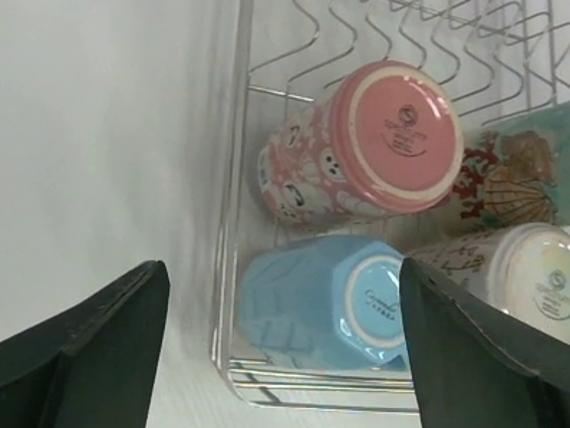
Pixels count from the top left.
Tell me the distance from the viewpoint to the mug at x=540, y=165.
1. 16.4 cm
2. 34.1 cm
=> 2
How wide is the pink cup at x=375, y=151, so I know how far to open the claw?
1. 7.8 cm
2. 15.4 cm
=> 1
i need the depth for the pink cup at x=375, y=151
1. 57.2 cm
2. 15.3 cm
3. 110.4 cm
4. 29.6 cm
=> 4
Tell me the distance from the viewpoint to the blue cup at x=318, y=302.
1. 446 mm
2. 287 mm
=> 2
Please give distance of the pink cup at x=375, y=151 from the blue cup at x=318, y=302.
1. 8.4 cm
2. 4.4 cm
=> 1
